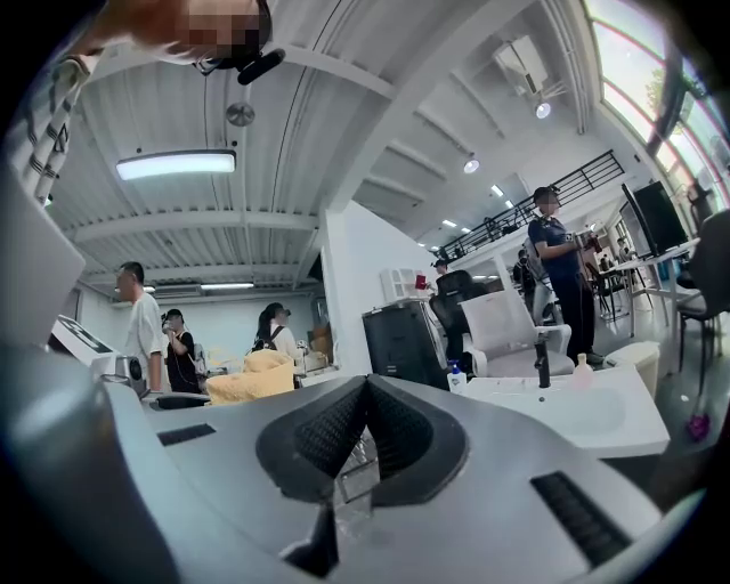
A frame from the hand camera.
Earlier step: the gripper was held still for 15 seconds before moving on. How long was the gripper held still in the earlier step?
15 seconds
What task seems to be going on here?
Unclear; the gripper isn't clearly handling anything
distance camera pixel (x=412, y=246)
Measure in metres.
Looks like 4.06 m.
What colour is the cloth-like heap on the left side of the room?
It is yellow.
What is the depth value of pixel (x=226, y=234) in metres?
That's 2.20 m.
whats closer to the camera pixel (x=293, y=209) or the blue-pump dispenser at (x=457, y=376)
It looks like the blue-pump dispenser at (x=457, y=376) is nearer.
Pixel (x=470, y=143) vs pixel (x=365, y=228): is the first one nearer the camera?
Nope.
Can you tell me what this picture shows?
A fisheye view past a gripper's dark textured fingers shows a bright, white-ceilinged workspace with several people standing around, office chairs, desks and large windows.
